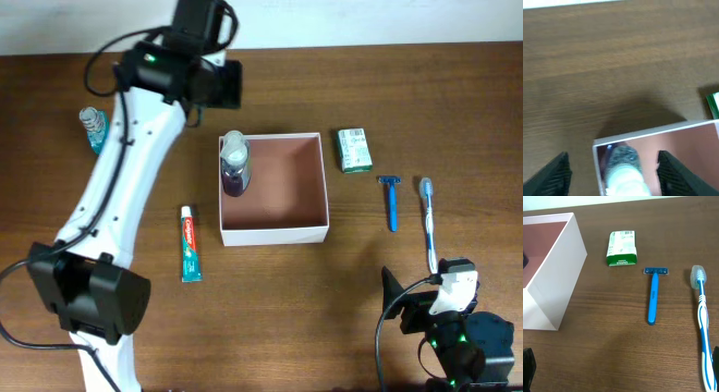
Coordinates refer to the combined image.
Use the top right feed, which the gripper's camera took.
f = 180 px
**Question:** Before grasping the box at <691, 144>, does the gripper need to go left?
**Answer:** no

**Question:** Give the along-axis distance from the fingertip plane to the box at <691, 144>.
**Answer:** 20.0 cm

